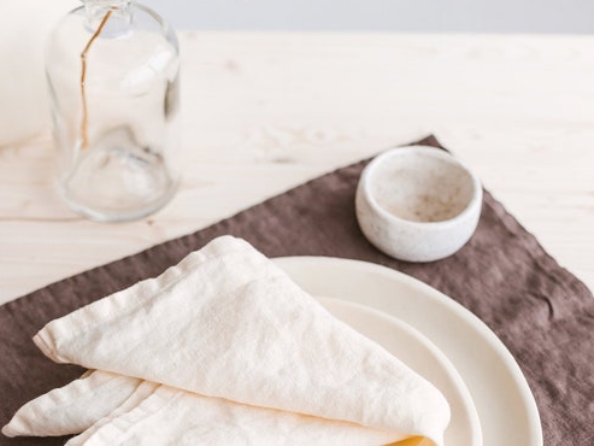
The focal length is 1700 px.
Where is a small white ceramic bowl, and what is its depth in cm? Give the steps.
Position in the image: (418, 203)
Endpoints: (356, 194), (480, 211)
Size in pixels = √((480 − 356)² + (211 − 194)²) = 125 px
Physical size ≈ 8.4 cm
Distance from the camera = focal length × physical size ÷ size in pixels = 1700 × 8.4 ÷ 125 = 114.2 cm
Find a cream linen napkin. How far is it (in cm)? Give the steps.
Position in the image: (224, 385)
Endpoints: (29, 403), (445, 399)
Size in pixels = √((445 − 29)² + (403 − 399)²) = 416 px
Physical size ≈ 23.8 cm
Distance from the camera = focal length × physical size ÷ size in pixels = 1700 × 23.8 ÷ 416 = 97.3 cm
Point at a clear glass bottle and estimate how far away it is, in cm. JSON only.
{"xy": [116, 101], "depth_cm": 115.3}
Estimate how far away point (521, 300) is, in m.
1.11
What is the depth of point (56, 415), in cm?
98.1
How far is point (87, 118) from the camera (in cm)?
116.6
